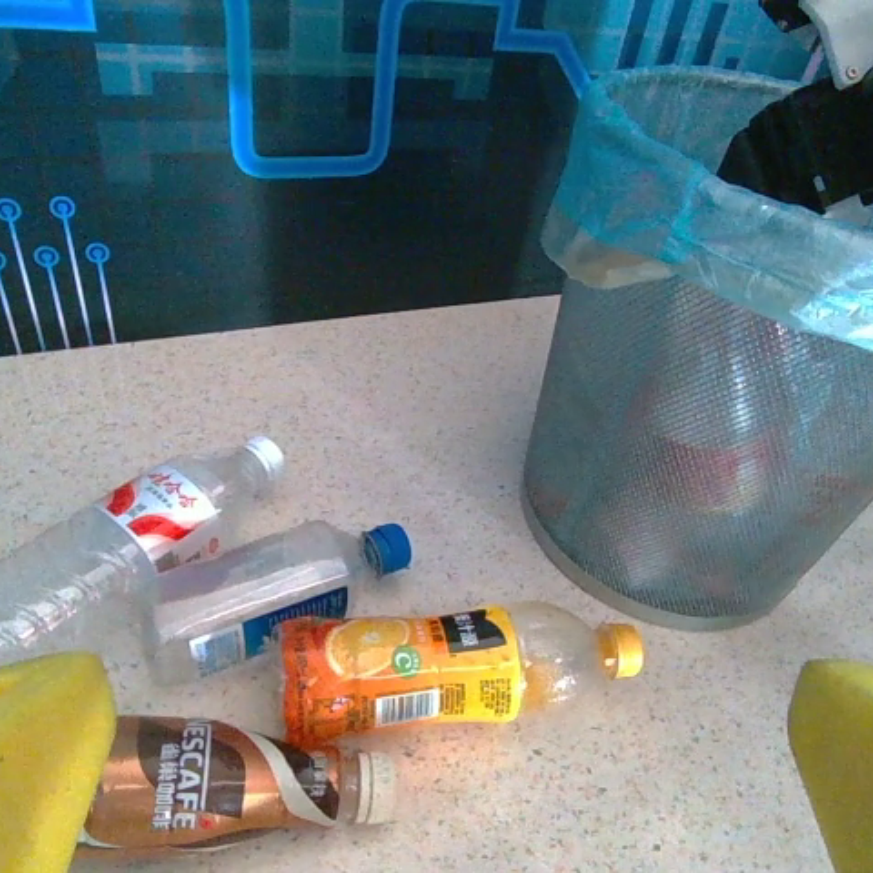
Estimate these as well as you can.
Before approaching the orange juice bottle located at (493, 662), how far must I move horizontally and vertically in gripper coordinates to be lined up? right: 0.024 m / down: 0.198 m
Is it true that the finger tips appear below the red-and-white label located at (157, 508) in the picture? yes
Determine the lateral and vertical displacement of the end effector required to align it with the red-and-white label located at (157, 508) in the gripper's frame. left: 0.167 m / down: 0.148 m
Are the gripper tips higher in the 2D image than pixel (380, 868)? yes
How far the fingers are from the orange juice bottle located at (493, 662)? ~0.286 m
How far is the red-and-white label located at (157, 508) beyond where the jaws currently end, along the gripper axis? ~0.271 m
